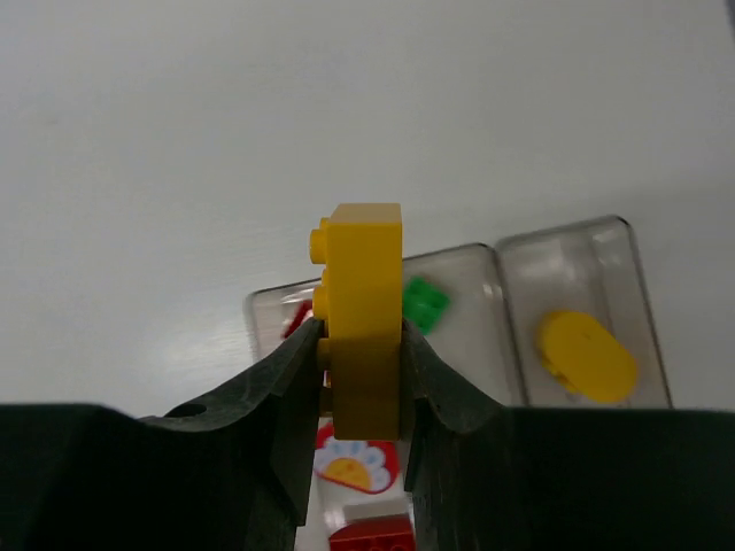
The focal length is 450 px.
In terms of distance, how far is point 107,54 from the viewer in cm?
38.1

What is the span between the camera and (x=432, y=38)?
343mm

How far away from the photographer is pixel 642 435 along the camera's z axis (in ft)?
0.108

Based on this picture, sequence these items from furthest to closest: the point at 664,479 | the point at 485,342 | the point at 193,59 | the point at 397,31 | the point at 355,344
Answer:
the point at 193,59, the point at 397,31, the point at 485,342, the point at 355,344, the point at 664,479

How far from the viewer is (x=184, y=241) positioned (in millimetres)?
363

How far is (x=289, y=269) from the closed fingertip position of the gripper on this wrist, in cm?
21.1

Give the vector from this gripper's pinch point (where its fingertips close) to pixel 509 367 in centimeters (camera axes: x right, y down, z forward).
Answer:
(10.0, 5.0, 17.4)

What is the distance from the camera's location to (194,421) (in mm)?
66

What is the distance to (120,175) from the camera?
1.226 feet

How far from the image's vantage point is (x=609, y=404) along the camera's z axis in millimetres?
280

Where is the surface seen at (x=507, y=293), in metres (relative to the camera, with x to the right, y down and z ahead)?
(0.093, 0.015, 0.325)

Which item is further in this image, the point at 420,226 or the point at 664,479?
the point at 420,226

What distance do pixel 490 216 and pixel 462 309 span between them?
7.1 cm

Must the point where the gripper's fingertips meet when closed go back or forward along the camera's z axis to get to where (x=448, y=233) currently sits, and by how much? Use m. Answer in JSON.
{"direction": "forward", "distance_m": 0.185}

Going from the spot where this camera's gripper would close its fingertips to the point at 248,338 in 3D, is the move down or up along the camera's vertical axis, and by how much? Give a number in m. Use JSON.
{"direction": "down", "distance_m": 0.032}

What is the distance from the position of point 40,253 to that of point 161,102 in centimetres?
16.5

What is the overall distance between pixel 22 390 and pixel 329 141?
1.088ft

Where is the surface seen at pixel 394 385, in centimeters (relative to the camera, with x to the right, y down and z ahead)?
(0.5, 3.2, 12.7)

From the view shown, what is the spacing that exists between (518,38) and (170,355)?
0.364 m

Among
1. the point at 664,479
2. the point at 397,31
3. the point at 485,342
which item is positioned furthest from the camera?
the point at 397,31

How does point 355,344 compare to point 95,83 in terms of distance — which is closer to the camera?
point 355,344

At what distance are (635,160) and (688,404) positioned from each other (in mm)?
174

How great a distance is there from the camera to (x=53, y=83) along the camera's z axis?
15.24 inches

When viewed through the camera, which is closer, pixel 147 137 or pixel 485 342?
pixel 485 342

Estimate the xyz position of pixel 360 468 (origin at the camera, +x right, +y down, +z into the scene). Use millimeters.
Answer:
(-12, 132, 300)

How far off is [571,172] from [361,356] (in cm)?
26.4

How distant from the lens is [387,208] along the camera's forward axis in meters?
0.135
